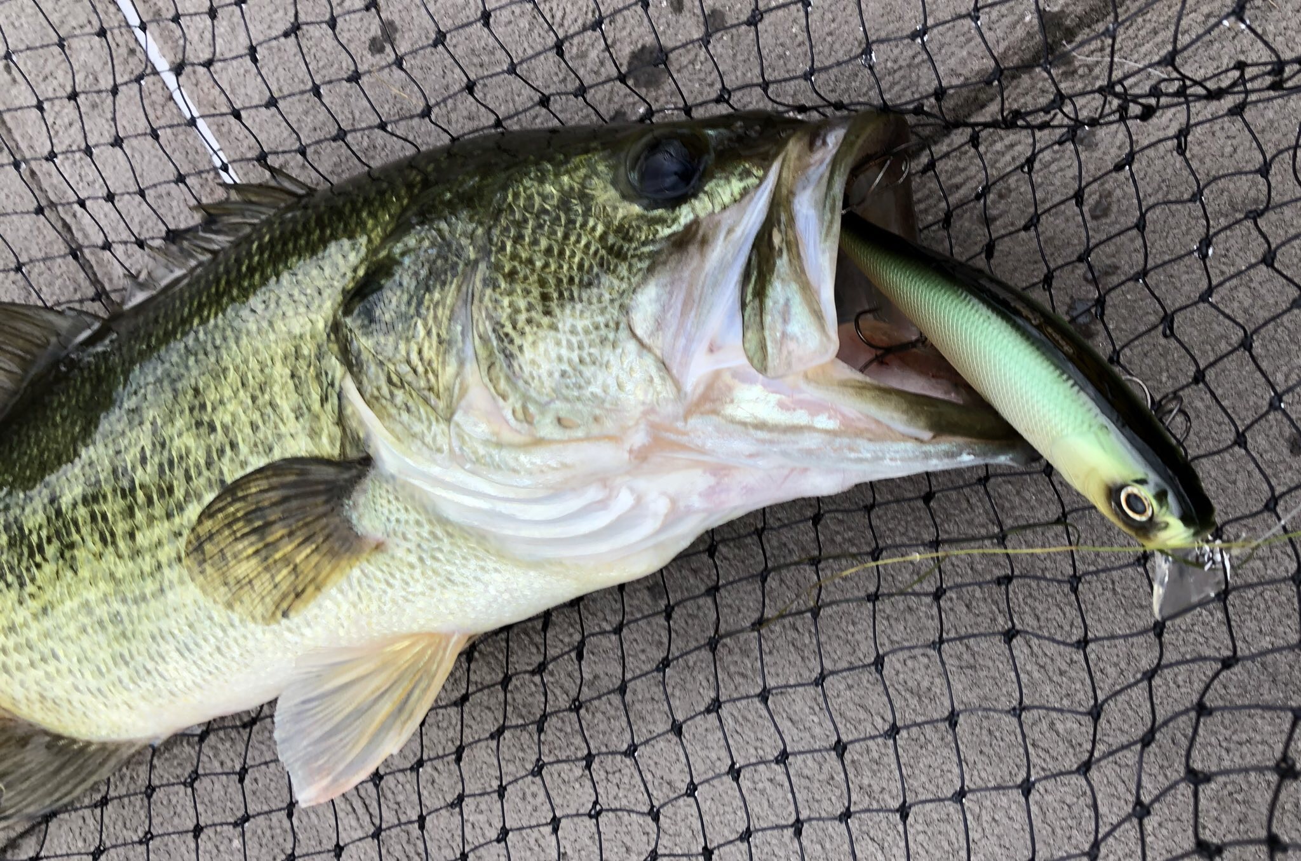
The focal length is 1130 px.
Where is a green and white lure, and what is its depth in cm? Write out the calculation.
Location: (1055, 403)
Edges: (849, 212), (1227, 571)
Apparent span = √((1227 - 849)² + (571 - 212)²) = 521 px
Real span ≈ 11.8 cm
Depth = focal length · real span / apparent span = 1130 · 11.8 / 521 = 25.6 cm
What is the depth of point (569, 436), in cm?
29.1
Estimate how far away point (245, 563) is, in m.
0.313
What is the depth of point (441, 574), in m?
0.326
